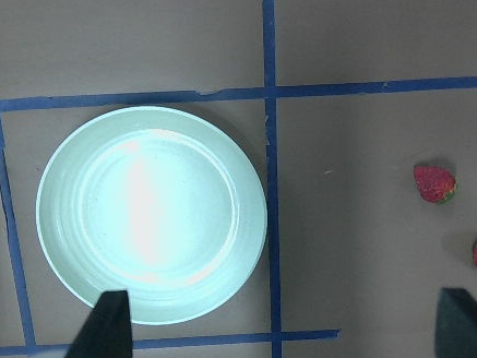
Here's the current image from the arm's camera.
- In this picture, the strawberry located at column 437, row 186 is left of the gripper or right?
- Right.
- how far forward must the claw go to be level with the strawberry located at column 437, row 186
- Approx. 28.4 centimetres.
